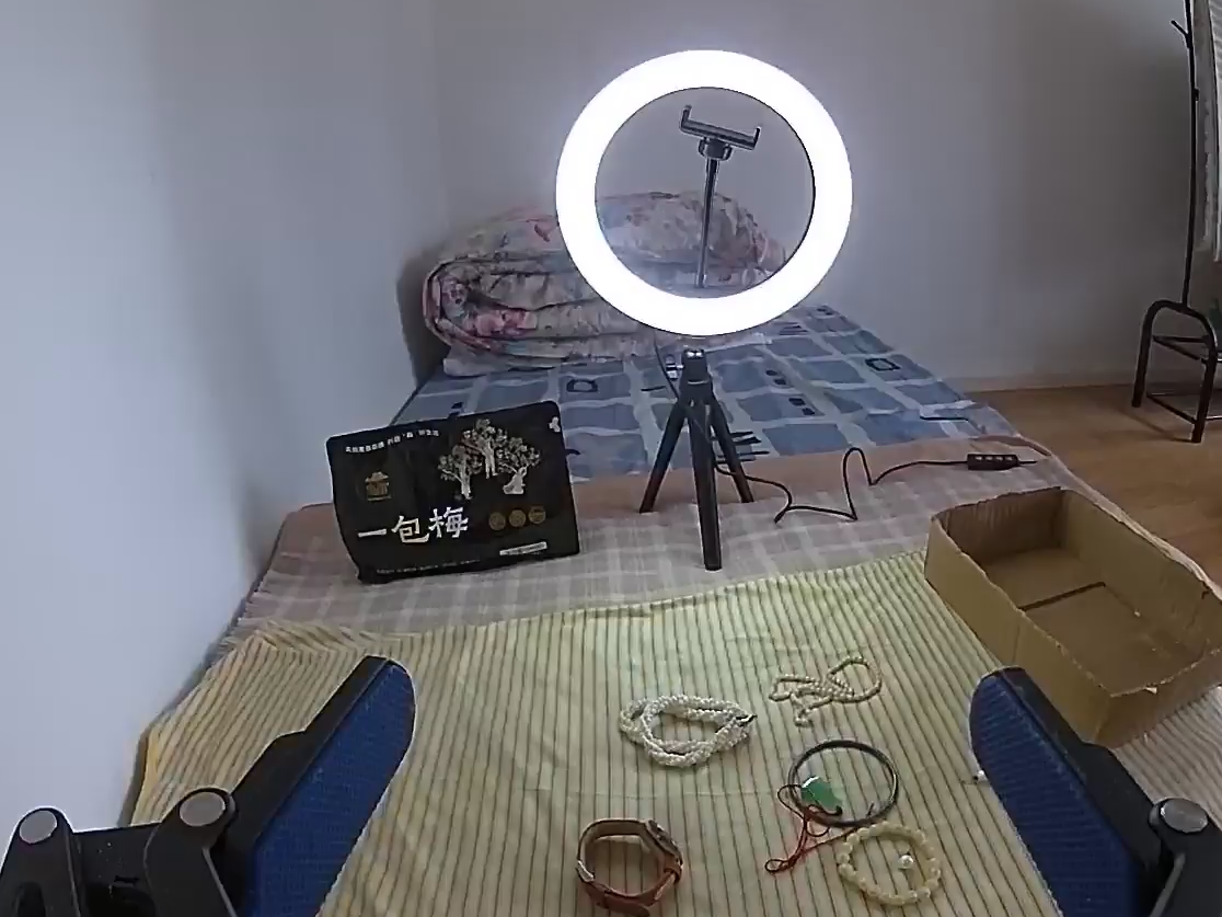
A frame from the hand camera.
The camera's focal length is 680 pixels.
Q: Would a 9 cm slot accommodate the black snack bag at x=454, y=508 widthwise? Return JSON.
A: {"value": false}
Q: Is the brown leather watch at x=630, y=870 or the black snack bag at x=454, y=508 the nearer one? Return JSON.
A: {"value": "brown leather watch"}
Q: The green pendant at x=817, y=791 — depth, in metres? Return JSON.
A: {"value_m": 0.379}
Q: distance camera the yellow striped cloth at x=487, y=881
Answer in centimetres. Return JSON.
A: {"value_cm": 32.7}
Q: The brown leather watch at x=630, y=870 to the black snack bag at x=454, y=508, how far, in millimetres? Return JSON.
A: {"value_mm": 392}
